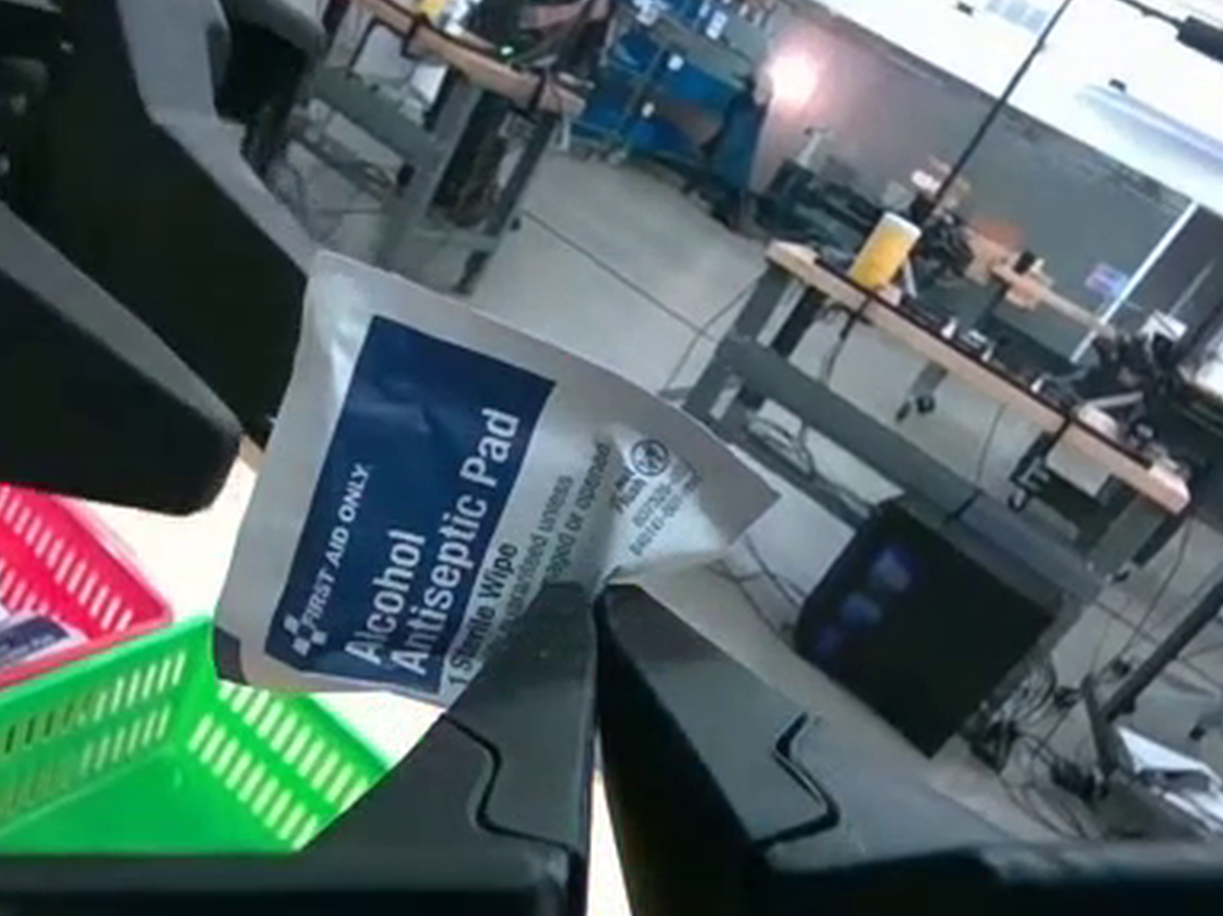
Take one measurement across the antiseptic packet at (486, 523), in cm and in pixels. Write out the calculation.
True size ~ 4.0 cm
Edges: (264, 461), (655, 570)
Size in the image = sqrt((655 - 264)**2 + (570 - 461)**2) = 406 px
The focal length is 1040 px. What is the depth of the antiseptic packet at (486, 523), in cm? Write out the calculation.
Depth = focal length * true size / size in the image = 1040 * 4.0 / 406 = 10.2 cm
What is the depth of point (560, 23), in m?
3.459
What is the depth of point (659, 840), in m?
0.080
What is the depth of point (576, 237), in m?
4.793
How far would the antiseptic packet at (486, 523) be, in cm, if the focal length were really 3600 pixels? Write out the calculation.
Depth = focal length * true size / size in the image = 3600 * 4.0 / 406 = 35.5 cm
